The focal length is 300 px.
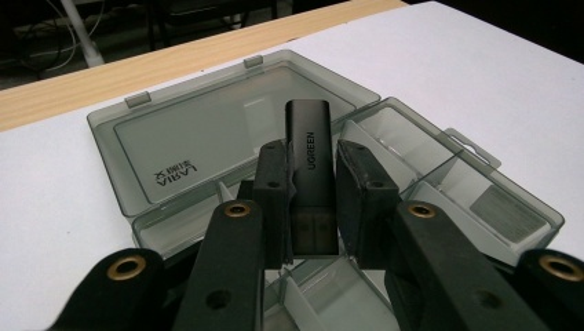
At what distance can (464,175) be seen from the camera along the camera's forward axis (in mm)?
201

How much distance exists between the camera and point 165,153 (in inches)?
8.67

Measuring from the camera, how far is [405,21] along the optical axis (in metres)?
0.40

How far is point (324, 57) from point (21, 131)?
0.929 feet

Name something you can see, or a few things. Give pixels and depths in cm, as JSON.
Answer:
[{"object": "black adapter", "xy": [310, 162], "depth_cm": 9.9}, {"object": "open lid", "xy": [207, 138], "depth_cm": 23.5}]

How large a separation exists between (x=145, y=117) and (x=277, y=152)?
0.631 ft

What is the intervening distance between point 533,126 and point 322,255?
297 millimetres

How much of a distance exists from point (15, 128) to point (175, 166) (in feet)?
0.47

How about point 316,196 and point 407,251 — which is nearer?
point 407,251

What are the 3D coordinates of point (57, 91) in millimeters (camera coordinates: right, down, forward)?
(-234, -74, 295)

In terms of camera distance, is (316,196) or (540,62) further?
(540,62)

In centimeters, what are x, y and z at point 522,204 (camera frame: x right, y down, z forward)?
(13.7, 2.3, 17.7)

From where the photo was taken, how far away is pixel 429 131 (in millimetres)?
210

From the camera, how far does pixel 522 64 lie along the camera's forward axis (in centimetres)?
35.3

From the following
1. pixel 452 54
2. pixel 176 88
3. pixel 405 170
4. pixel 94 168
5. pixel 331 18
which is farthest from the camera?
pixel 331 18

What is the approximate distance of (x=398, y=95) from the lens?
0.29 m

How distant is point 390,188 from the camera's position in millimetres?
76

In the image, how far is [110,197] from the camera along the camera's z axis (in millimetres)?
201
